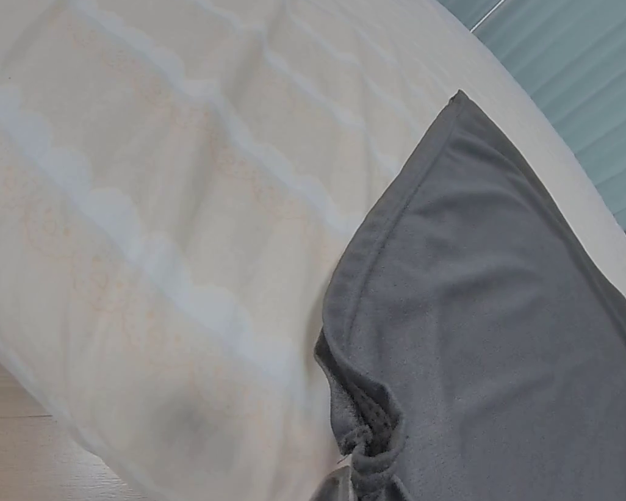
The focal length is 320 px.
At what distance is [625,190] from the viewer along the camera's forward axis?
1.16m

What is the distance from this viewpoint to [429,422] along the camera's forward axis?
12.1 centimetres

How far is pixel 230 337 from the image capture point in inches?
4.22

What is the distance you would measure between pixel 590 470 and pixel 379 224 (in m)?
0.27

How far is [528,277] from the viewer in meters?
0.23

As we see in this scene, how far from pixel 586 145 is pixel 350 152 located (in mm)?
1695

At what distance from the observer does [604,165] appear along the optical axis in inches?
46.26

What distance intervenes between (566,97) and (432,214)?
1592 millimetres

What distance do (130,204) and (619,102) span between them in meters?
1.82

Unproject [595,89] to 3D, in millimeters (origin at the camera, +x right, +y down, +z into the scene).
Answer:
(1221, -807, 1042)

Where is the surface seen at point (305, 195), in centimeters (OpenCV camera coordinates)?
(-0.4, -2.6, 15.4)

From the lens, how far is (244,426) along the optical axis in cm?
9.8

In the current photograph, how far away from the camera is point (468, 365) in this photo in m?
0.15

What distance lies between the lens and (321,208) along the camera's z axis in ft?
0.51

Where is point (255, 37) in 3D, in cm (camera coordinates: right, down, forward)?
(-4.2, -14.5, 20.1)

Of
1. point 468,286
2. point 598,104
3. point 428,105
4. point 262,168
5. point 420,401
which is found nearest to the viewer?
point 420,401

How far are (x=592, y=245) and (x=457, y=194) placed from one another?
1.514 feet

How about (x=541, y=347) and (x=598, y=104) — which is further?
(x=598, y=104)

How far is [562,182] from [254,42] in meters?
0.62

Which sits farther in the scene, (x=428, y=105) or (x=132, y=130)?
(x=428, y=105)

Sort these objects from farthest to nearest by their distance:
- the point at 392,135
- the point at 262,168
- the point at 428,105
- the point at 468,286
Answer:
the point at 428,105 > the point at 392,135 > the point at 468,286 > the point at 262,168

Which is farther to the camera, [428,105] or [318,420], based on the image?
[428,105]

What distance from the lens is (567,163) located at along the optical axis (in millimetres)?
695
